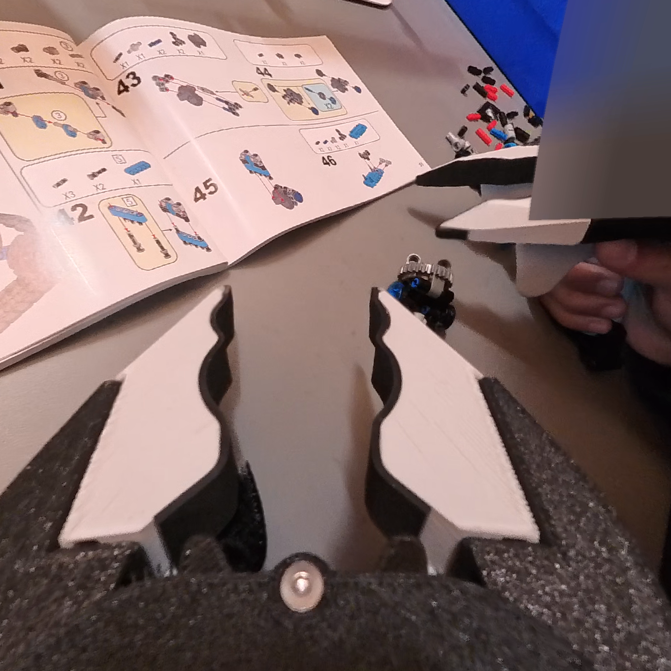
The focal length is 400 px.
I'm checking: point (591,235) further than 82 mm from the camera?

yes

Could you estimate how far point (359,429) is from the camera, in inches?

Maybe 7.1 in.

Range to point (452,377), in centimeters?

The depth is 9.5 cm.

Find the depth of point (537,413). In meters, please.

0.249 m.

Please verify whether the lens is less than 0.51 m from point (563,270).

yes

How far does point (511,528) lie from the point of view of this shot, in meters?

It's 0.065 m away.

